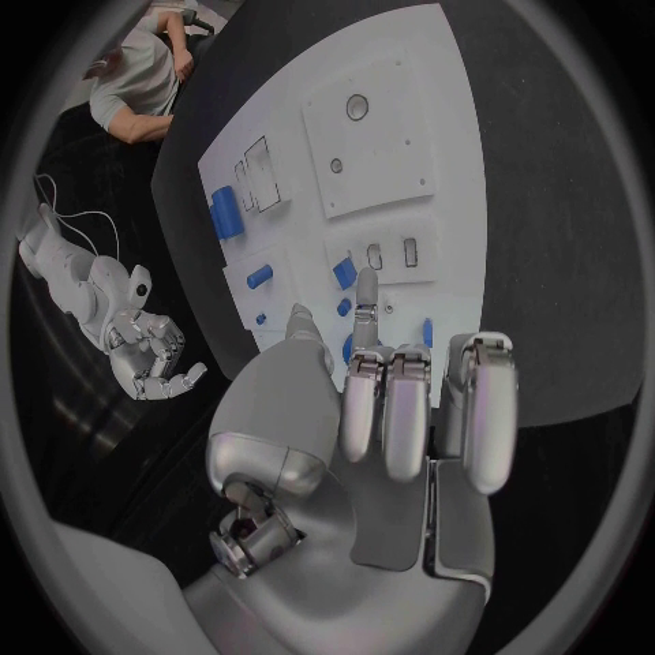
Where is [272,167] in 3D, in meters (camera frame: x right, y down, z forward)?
(-0.065, -0.145, 0.173)

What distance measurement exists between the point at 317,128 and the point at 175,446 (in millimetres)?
1382

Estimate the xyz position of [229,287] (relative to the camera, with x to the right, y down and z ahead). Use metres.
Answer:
(-0.185, -0.062, 0.311)

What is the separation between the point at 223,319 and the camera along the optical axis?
412 millimetres

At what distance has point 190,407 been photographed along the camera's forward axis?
1037 millimetres

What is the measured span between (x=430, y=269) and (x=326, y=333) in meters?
0.162

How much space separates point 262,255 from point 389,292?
175mm

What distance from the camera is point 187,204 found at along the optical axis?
0.964 feet

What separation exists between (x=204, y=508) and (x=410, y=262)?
106.8 cm

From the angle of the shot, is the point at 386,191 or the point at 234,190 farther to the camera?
the point at 234,190

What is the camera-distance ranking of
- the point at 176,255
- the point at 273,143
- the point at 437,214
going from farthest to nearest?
the point at 176,255, the point at 273,143, the point at 437,214

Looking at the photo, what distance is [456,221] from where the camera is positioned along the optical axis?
0.140m

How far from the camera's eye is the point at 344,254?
201 mm

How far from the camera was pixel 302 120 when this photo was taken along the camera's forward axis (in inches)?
6.01

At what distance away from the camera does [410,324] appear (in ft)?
0.693

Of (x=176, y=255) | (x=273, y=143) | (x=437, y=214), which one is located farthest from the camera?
(x=176, y=255)

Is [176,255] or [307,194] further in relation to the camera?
[176,255]

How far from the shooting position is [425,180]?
0.433ft

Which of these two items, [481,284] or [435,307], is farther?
[435,307]

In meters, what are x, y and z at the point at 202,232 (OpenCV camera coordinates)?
(-0.262, -0.158, 0.308)

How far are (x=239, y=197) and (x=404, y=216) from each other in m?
0.229

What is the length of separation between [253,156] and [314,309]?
0.617 feet

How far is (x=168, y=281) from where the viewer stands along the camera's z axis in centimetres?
79.5
